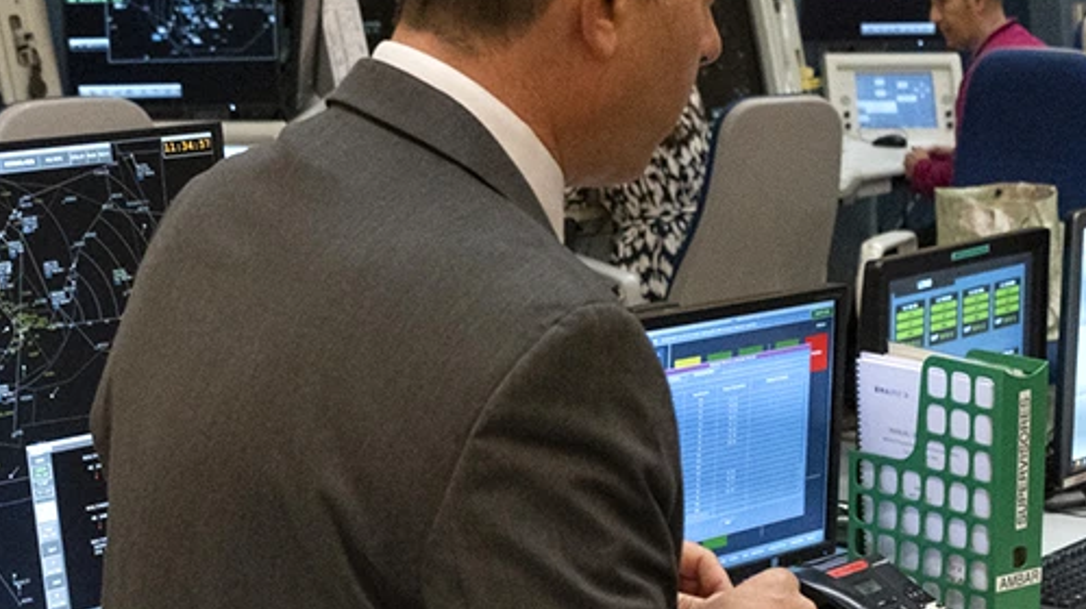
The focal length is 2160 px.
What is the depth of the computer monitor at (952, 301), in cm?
281.1
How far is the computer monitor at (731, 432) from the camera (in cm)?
246.9
